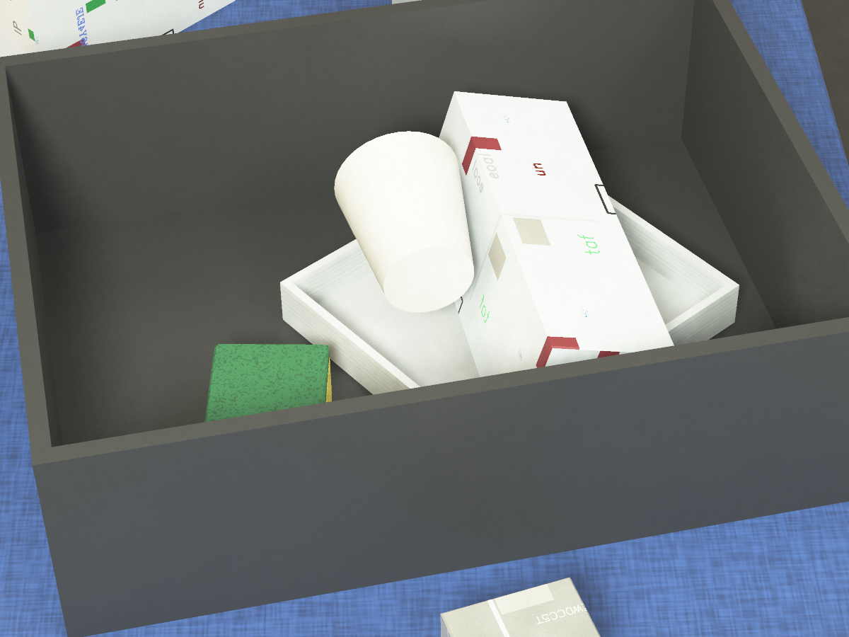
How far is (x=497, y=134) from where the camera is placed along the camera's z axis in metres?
1.10

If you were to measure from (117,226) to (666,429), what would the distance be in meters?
0.38

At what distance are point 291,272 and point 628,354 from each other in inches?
10.89

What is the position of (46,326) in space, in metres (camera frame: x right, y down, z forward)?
(-0.200, 0.004, 1.102)

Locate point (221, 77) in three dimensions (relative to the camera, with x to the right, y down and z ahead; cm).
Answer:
(-11.1, -13.1, 113.4)

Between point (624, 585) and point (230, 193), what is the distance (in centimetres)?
34.8

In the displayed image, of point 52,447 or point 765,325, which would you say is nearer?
point 52,447

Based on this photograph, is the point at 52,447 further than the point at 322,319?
No

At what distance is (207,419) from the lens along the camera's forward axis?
1.02 metres

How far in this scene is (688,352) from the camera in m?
0.94

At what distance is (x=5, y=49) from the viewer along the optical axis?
1268mm

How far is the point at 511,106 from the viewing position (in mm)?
1128

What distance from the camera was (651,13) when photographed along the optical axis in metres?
1.17

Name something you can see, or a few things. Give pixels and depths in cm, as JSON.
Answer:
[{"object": "box", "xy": [542, 241], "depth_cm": 104.2}]

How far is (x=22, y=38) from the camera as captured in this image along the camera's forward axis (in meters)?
1.24

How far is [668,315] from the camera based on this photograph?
1.12m

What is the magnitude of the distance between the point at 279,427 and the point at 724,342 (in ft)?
0.67

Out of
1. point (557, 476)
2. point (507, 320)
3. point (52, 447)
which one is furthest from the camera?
point (507, 320)
